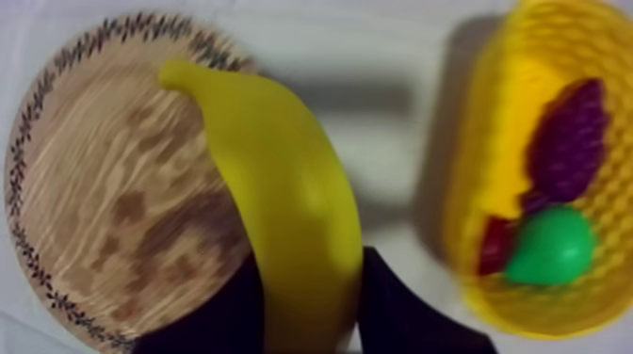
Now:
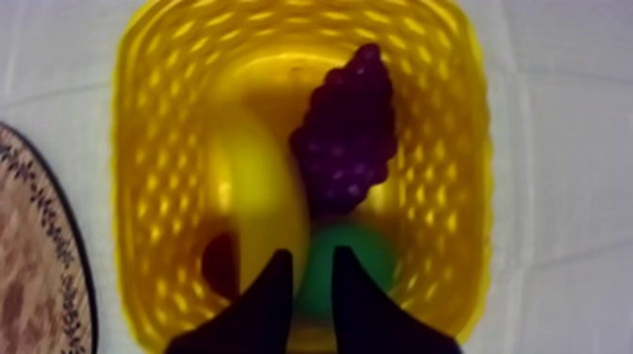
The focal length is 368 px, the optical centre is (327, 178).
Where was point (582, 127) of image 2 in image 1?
out of view
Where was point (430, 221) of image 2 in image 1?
[605, 220]
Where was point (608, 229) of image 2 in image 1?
out of view
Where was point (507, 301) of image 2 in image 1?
hidden
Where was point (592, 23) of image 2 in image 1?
out of view
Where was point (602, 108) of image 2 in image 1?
out of view
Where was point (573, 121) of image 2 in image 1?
out of view
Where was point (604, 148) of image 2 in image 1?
out of view
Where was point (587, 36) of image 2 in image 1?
out of view
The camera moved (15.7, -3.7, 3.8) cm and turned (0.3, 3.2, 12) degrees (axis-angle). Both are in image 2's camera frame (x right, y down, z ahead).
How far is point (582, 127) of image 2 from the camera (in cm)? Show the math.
Match in image 1: out of view, so can't triangulate
Estimated depth ~ 27.5 cm
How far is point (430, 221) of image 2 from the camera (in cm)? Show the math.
Match in image 1: (605, 220)
Lens distortion: too large to triangulate
Estimated depth ~ 21.3 cm
